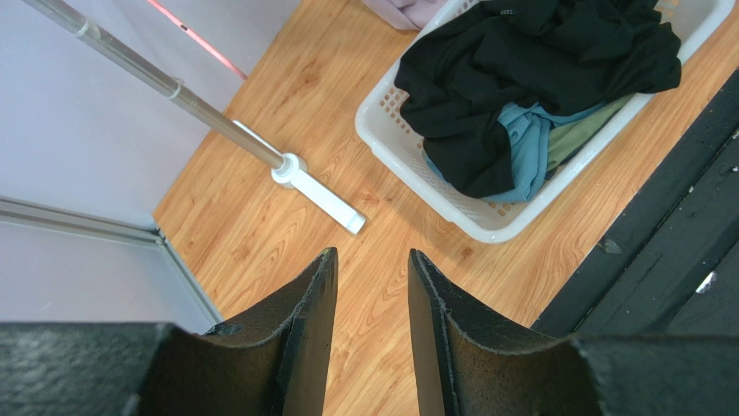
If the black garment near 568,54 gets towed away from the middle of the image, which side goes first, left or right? Right
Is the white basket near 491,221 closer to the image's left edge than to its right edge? No
